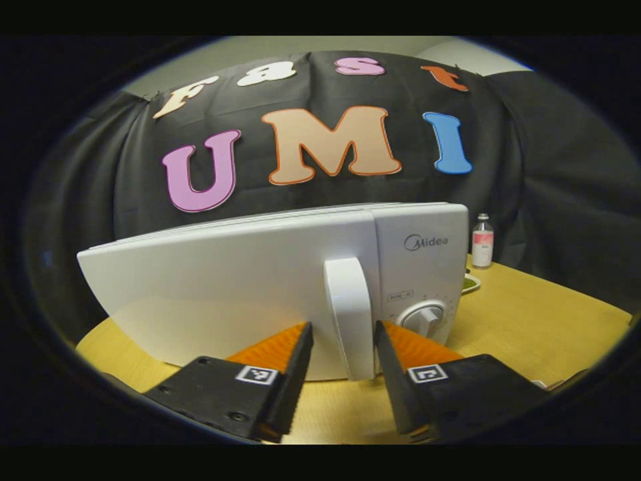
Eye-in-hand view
Pixel (248, 286) is at a depth of 0.133 meters.
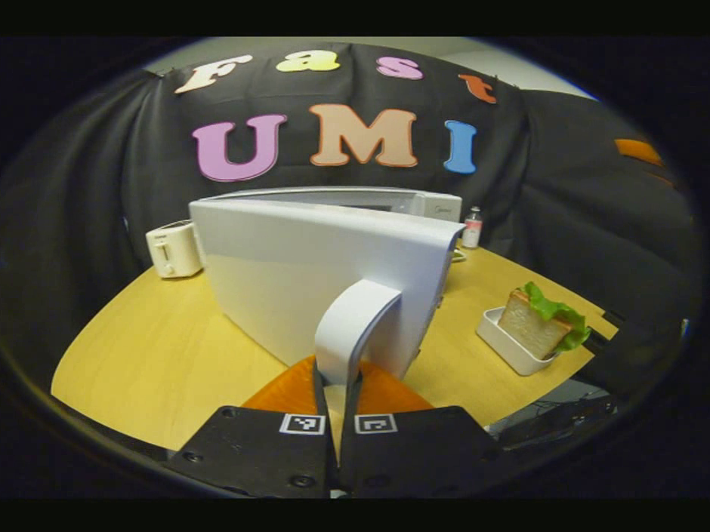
Pixel (358, 287) is at a depth of 0.118 meters.
